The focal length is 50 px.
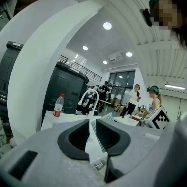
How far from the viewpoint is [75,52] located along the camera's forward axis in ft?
16.340

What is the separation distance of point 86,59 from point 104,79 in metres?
3.490

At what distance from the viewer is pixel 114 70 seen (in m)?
6.359

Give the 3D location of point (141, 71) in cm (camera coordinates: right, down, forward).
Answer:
(227.8, -101.2, 201.3)

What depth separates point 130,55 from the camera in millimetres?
3597

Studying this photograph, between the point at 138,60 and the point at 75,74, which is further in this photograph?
the point at 138,60

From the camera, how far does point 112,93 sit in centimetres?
630.7

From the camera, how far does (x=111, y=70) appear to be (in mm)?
6754

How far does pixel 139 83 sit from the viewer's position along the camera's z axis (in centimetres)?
369.6

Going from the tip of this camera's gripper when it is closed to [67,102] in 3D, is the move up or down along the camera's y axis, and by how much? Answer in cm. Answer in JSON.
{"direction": "down", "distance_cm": 7.1}

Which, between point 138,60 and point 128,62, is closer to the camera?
point 138,60

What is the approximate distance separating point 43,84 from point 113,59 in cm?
621.3

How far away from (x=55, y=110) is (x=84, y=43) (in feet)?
19.249

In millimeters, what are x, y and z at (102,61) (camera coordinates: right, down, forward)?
(1114, -3834, 5939)

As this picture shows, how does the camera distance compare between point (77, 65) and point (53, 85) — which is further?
point (77, 65)

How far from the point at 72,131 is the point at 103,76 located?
7965 millimetres

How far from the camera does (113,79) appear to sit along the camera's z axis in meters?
6.772

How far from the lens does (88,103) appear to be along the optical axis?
3.502 ft

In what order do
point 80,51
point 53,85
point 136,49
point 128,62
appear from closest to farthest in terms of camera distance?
point 53,85
point 136,49
point 128,62
point 80,51

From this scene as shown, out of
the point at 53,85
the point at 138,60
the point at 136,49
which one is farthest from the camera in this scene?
the point at 138,60

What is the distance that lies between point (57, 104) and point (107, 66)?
7.638 m

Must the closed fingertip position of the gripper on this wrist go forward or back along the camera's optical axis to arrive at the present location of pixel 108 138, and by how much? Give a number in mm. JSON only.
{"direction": "back", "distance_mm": 45}

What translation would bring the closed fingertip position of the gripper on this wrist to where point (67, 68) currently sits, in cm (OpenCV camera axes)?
(-33.5, -36.0, 50.2)

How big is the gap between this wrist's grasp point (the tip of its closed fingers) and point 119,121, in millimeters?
1014

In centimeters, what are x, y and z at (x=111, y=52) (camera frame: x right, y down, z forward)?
(173.4, -379.5, 431.6)

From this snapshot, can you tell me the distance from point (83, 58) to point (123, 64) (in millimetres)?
4616

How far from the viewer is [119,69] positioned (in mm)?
5770
